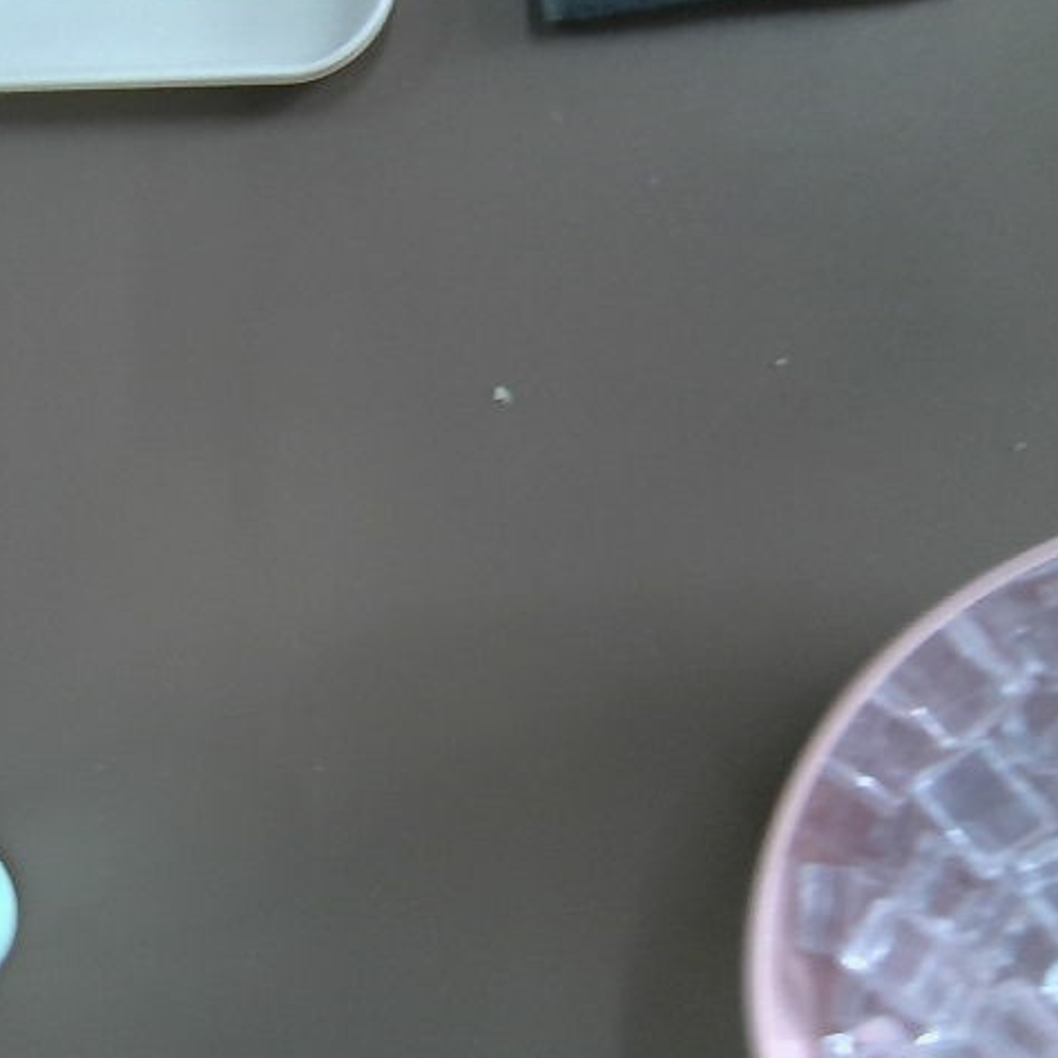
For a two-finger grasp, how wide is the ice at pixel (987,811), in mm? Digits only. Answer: 25
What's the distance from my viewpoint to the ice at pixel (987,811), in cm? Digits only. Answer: 24
